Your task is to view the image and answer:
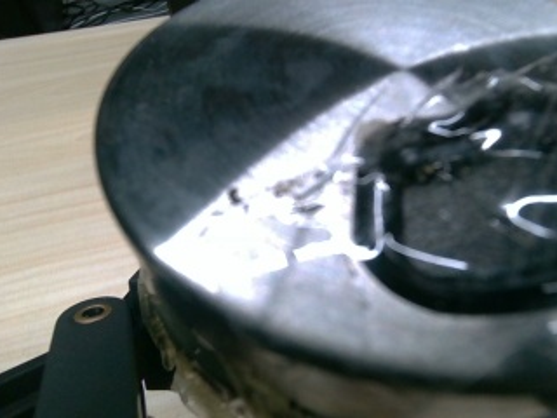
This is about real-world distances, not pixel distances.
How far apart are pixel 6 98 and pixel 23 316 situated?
20.8 centimetres

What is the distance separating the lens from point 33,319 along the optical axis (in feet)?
0.607

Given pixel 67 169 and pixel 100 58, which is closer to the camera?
pixel 67 169

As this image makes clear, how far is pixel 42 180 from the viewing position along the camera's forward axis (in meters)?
0.248

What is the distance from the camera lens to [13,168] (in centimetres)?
25.6

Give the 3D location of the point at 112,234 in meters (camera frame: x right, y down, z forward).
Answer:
(-0.092, 0.014, 0.216)

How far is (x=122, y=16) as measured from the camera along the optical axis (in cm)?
172.0

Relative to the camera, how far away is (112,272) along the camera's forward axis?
0.655 ft

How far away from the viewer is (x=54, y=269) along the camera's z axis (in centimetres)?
20.3

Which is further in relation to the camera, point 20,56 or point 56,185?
point 20,56

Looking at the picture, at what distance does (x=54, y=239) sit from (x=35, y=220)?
21mm

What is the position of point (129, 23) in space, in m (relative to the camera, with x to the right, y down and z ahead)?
(-0.151, -0.189, 0.394)

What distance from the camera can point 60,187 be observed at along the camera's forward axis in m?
0.242

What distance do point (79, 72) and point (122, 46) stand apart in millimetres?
52

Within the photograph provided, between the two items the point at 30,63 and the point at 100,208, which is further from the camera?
the point at 30,63

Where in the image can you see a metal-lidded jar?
[389,201]

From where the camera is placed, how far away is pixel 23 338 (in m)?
0.179

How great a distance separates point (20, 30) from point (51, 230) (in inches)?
56.98
